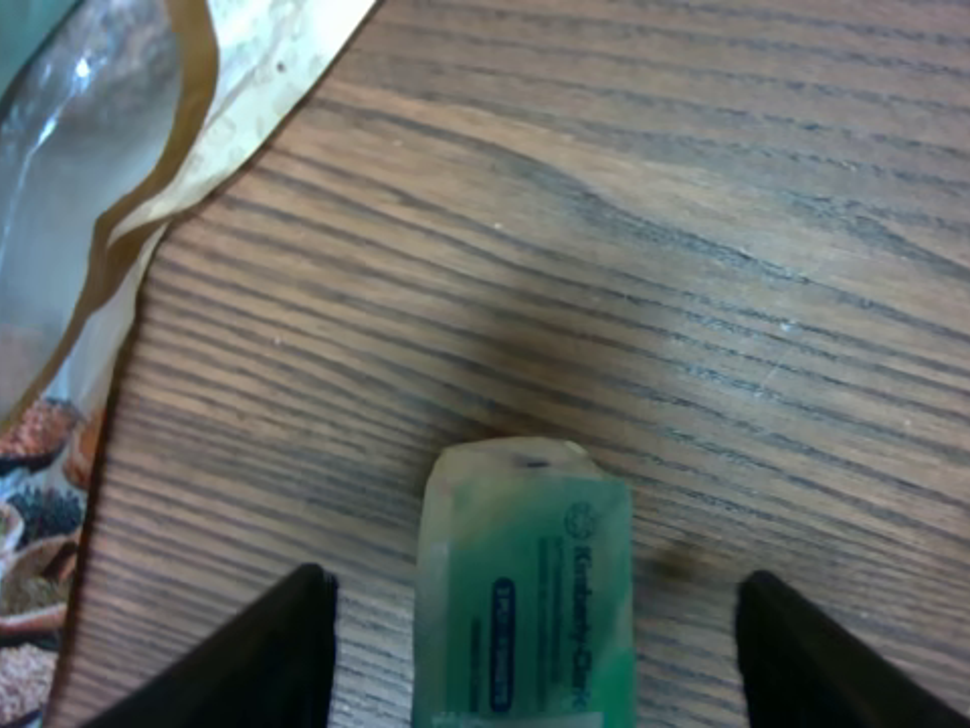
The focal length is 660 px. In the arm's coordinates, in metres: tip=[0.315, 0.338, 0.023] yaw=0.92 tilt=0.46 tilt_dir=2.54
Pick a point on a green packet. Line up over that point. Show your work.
Green packet: at (526, 654)
Where the gripper would land: (552, 601)
Error right in the picture ≈ -0.003 m
Error up in the picture ≈ 0.002 m
Picture right, in the arm's axes = (cos(yaw), sin(yaw)) = (cos(0.92), sin(0.92)) = (0.606, 0.796)
Picture up, in the arm's axes = (-sin(yaw), cos(yaw)) = (-0.796, 0.606)
Move = error right · picture right + error up · picture up = -0.003 · (0.606, 0.796) + 0.002 · (-0.796, 0.606) = (-0.003, -0.001) m
Target = tip + move = (0.315, 0.338) + (-0.003, -0.001) = (0.312, 0.337) m
Length of the move = √((-0.003)² + (-0.001)²) = 0.003 m
Lined up to begin with (within 0.02 m)? 0.003 < 0.02, so yes
